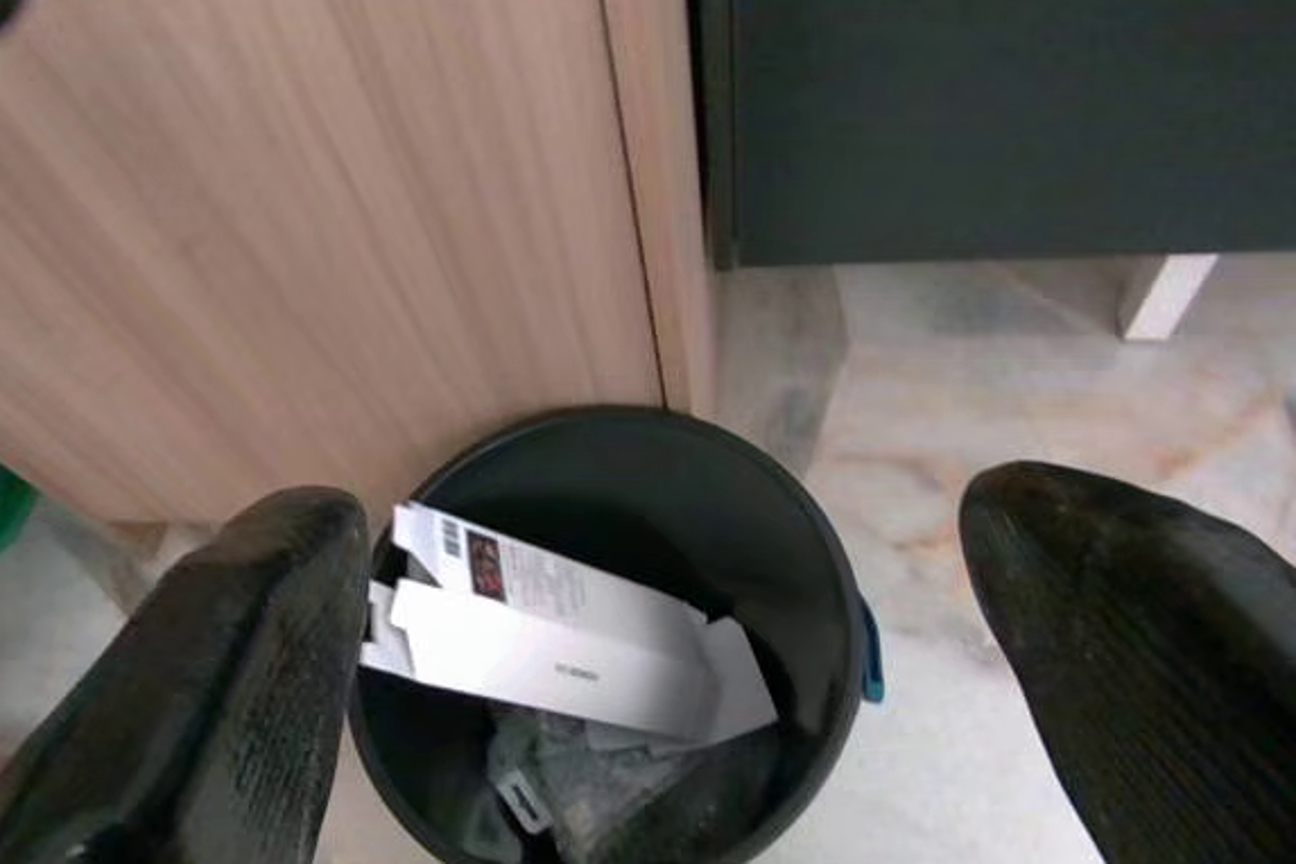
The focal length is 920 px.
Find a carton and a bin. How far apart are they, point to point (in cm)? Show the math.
Carton: pixel (555, 645), depth ≈ 57.3 cm
Bin: pixel (837, 618), depth ≈ 50.3 cm
Gap across the image ≈ 15.9 cm
Depth gap = 57.3 - 50.3 = 7.0 cm
Total distance = sqrt(gap across the image^2 + depth gap^2) = sqrt(15.9^2 + 7.0^2) = 17.4 cm
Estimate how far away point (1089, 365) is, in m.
0.826
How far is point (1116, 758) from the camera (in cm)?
7.6
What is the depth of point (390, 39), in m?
0.377
